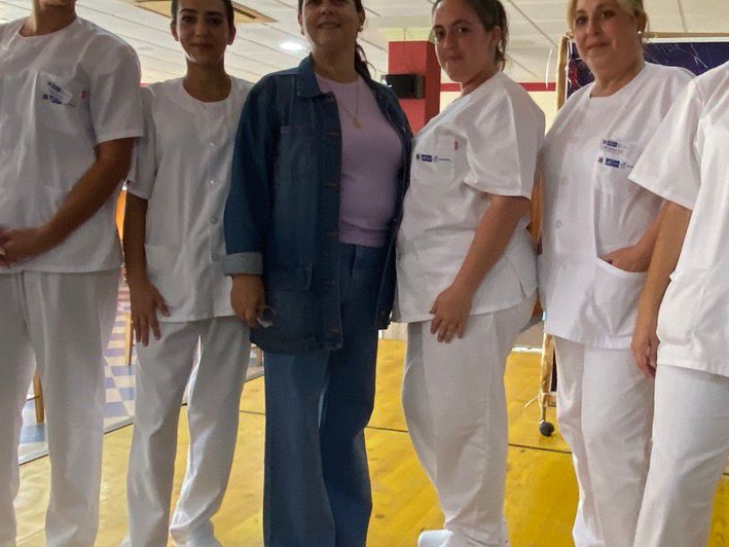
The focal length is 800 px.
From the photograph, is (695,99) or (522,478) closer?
(695,99)

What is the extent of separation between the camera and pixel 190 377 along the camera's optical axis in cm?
222

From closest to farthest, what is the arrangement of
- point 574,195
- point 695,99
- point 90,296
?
point 695,99, point 574,195, point 90,296

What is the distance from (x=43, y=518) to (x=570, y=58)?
102 inches

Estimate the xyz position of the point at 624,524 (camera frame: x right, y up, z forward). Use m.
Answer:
(0.58, -0.56, 1.72)

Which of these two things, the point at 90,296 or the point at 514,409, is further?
the point at 514,409

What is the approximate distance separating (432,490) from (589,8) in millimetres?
1677

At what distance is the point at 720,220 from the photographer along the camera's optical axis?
4.71ft

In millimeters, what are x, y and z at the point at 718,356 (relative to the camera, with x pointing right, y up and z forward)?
(664, -156, 1427)

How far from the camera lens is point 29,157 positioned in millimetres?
2050

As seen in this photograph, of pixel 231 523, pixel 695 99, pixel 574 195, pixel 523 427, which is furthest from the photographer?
pixel 523 427

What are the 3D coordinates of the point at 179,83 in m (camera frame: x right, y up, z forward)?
(-0.46, 0.48, 2.11)

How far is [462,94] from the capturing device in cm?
203

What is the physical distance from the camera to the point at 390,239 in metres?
2.06

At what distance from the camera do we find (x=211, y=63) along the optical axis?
6.77ft

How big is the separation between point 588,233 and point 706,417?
0.51 metres

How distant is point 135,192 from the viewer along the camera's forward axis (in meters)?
2.09

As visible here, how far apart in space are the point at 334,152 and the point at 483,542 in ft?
3.55

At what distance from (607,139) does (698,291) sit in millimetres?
456

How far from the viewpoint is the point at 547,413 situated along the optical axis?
12.1 feet

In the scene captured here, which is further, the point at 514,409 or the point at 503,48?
the point at 514,409

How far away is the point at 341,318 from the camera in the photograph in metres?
2.01

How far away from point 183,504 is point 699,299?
1530mm
